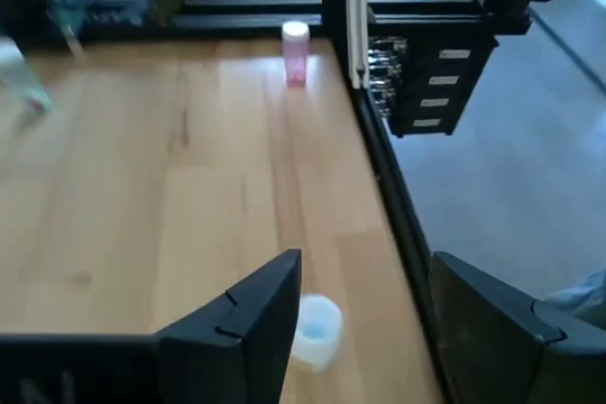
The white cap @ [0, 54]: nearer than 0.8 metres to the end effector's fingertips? Yes
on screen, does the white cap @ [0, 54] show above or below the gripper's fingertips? Above
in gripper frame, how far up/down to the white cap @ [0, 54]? Up: 0.072 metres
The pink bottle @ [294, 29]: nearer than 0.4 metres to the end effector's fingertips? Yes
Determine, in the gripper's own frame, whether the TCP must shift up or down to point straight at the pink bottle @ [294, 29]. Up
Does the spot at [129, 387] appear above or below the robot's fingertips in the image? Below
